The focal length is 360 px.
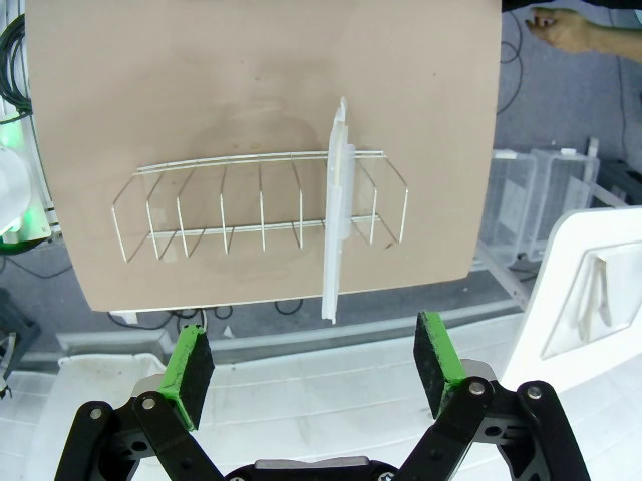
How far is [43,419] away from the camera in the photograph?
1314mm

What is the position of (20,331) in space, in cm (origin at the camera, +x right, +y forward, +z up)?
(-169.8, 149.7, -47.7)

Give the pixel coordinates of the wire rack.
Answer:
[222,205]

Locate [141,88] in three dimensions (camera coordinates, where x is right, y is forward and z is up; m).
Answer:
(-0.210, 0.358, 0.181)

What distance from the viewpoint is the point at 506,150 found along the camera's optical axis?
4.244ft

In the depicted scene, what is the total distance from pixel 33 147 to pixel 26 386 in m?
1.97

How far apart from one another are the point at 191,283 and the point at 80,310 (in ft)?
5.03

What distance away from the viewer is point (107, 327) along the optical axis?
1612mm

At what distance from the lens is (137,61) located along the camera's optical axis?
0.34 meters

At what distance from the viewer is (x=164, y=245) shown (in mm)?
451

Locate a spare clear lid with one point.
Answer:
(336, 214)

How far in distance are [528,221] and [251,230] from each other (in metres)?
1.43

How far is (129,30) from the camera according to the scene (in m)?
0.32

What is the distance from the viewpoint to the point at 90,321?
62.80 inches

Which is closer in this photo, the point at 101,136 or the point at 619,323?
the point at 101,136

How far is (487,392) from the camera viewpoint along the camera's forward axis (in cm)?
9.0

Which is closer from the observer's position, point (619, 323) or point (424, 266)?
point (424, 266)

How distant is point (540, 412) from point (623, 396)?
2.08m

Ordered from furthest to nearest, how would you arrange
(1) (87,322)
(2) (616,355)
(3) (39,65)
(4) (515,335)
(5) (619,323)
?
(4) (515,335), (1) (87,322), (2) (616,355), (5) (619,323), (3) (39,65)
